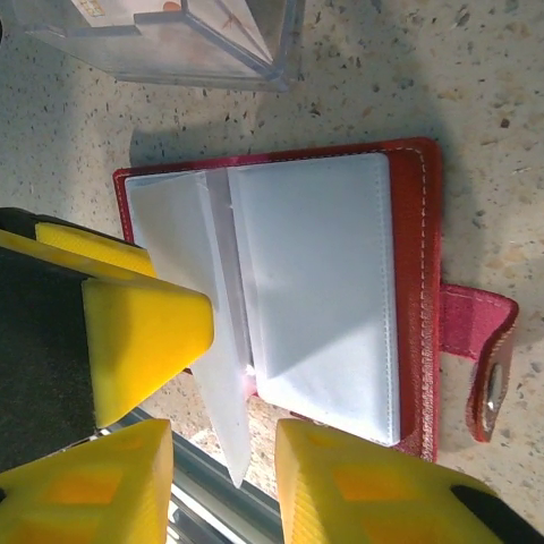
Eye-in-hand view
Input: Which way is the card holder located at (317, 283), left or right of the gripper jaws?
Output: Right
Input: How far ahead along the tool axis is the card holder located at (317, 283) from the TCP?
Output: About 6.2 cm
